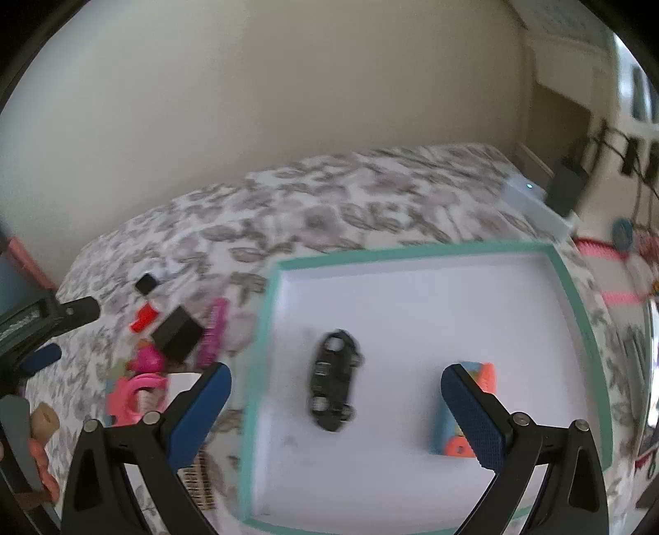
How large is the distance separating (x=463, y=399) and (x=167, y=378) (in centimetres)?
26.2

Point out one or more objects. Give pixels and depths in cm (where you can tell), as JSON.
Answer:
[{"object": "orange-and-blue case", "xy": [445, 430], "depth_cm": 13.8}, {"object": "black toy car", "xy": [335, 380], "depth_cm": 16.7}, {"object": "charger", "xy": [566, 187]}, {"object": "box lid", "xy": [411, 251], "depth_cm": 22.3}, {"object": "teal-rimmed white tray", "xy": [574, 296]}]

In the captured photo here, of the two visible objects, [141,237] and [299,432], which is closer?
[299,432]

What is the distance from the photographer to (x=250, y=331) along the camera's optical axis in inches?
9.47

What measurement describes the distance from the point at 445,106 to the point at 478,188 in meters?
0.213

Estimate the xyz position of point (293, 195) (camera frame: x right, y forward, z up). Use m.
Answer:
(-0.061, 0.362, 0.142)

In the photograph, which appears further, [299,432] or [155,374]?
[155,374]

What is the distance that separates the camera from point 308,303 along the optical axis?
24.2 cm

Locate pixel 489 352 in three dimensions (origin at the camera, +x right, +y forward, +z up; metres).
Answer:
(0.130, 0.179, -0.052)

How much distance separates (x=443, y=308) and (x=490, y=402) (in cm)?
14.8

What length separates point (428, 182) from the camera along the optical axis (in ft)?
1.056

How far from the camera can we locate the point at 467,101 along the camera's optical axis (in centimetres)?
34.0

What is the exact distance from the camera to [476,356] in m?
0.180

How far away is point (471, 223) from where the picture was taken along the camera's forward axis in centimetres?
26.5

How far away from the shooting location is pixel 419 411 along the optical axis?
0.547ft

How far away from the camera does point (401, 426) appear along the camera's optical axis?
16.3 centimetres

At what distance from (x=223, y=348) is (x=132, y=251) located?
1.256ft

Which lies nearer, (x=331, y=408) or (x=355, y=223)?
(x=331, y=408)
